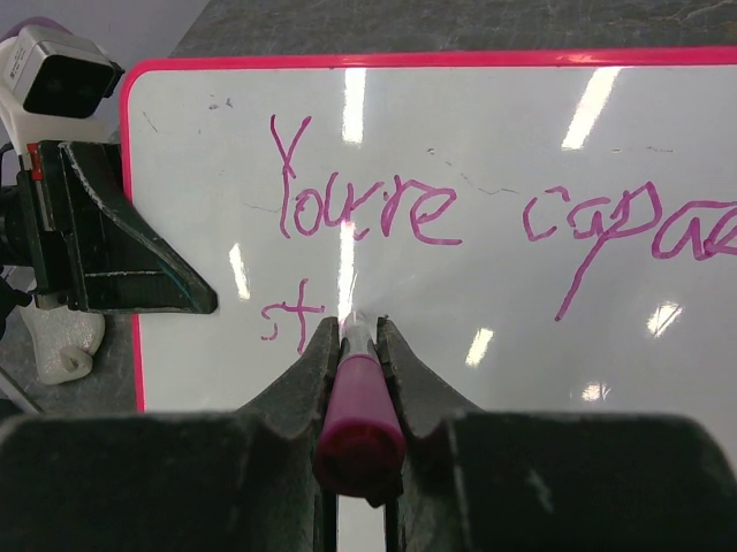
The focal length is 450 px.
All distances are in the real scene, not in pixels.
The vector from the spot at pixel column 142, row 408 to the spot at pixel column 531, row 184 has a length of 280mm.
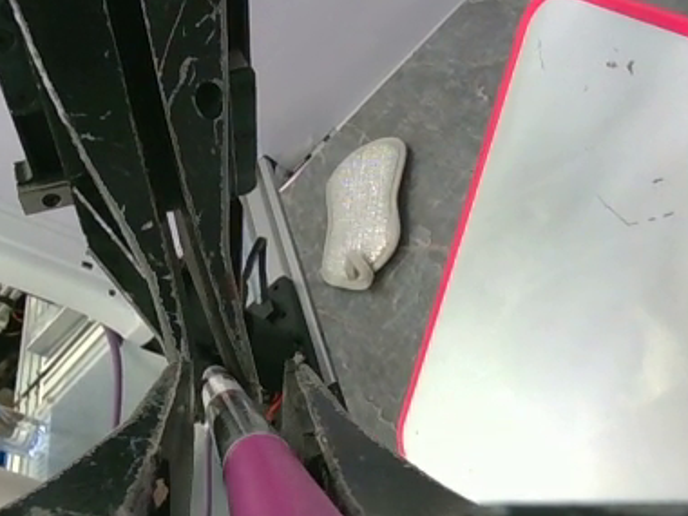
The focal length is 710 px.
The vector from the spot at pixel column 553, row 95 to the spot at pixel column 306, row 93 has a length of 519mm.
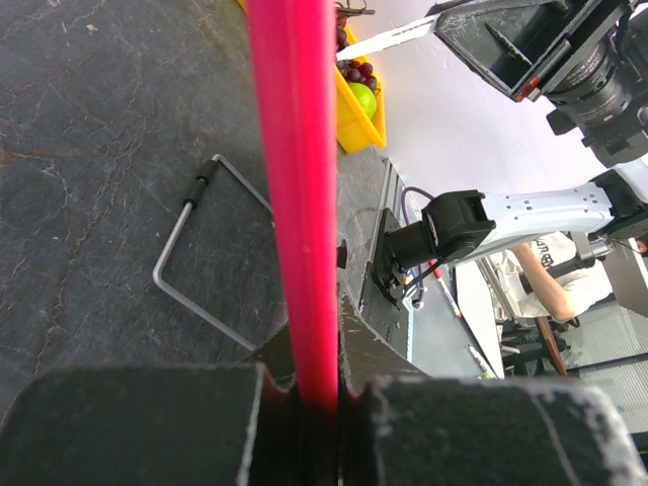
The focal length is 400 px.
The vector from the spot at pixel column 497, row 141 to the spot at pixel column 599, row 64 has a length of 525mm.
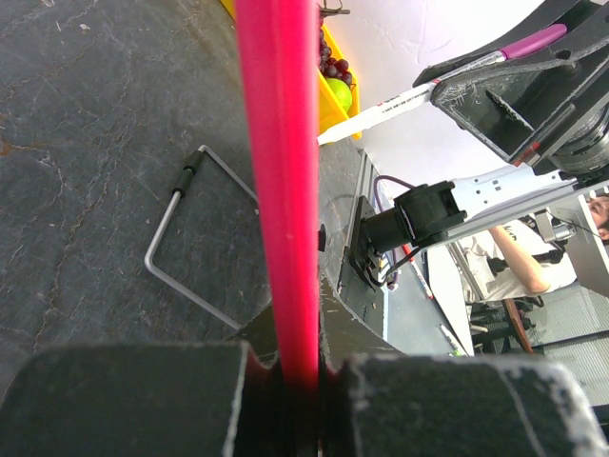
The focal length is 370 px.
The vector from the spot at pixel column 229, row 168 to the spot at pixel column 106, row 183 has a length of 139mm.
